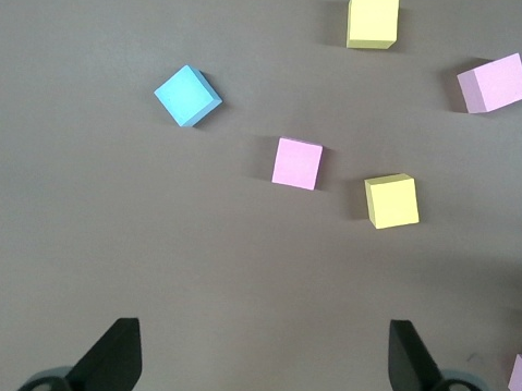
If this photo were flipped top-to-bottom, which side of the pink matte foam cube @ (495, 84) would the yellow block @ (392, 207) be on: left or right?
=> Left
Told to pick the object farther right in the photo, which should the robot choose: the pink matte foam cube @ (495, 84) or the yellow block @ (392, 207)?
=> The pink matte foam cube
Cropping slivers off the image's lower edge, which object is lost sooner, the yellow block @ (392, 207) or the light blue block @ (186, 95)?
=> The yellow block
